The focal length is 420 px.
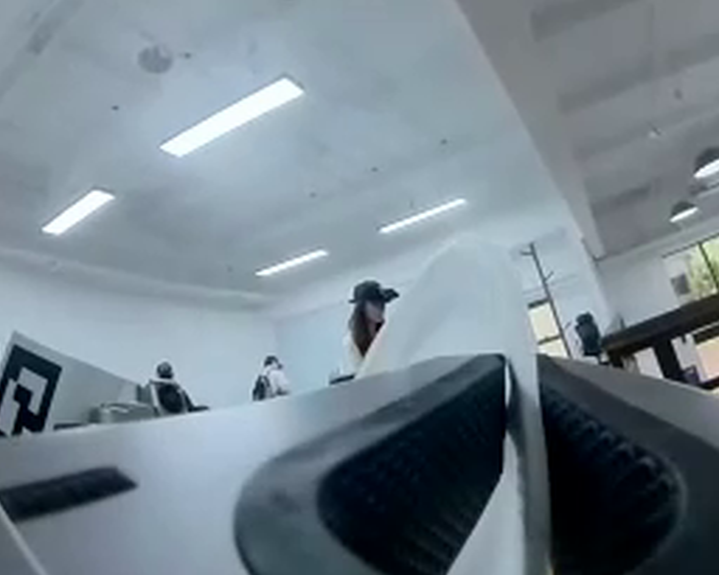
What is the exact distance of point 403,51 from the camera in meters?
3.458

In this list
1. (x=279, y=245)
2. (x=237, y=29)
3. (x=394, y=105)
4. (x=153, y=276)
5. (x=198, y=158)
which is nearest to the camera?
(x=237, y=29)

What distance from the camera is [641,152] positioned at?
18.196ft

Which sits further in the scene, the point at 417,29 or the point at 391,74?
the point at 391,74

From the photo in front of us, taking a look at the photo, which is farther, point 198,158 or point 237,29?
point 198,158

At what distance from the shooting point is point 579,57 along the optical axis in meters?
3.554

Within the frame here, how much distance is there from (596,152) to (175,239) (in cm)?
660.6

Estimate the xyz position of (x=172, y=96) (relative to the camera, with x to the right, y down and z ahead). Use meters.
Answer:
(-1.835, -1.632, 3.809)

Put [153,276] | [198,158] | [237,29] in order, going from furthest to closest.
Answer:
[153,276] → [198,158] → [237,29]

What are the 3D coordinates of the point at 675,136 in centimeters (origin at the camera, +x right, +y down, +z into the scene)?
(491.5, -218.9, 512.3)

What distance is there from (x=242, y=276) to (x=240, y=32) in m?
4.834

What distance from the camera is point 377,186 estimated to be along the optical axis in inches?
243.42

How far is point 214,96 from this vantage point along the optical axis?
3.890 m

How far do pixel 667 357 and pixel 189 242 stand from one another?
22.724 feet

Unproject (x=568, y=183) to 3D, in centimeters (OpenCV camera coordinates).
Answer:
(174.4, -82.7, 322.7)

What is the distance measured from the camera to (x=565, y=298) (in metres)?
6.376

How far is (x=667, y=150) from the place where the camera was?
5497mm

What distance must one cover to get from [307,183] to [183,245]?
2.463m

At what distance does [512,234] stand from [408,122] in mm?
2781

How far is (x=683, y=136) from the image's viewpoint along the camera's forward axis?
5135mm

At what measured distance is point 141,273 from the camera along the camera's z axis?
6.387m

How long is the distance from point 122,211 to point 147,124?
199.8 cm

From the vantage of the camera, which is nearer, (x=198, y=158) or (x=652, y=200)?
(x=198, y=158)
